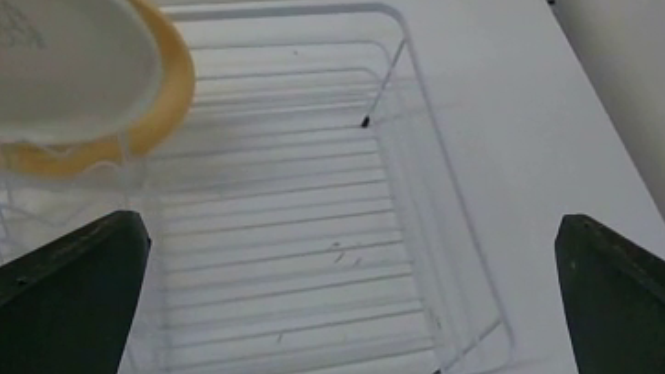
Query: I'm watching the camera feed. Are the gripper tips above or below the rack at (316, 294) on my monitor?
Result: above
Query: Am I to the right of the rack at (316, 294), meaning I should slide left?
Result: yes
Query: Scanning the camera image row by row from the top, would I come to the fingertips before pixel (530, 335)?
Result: yes
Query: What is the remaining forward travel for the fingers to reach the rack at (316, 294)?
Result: around 7.1 in
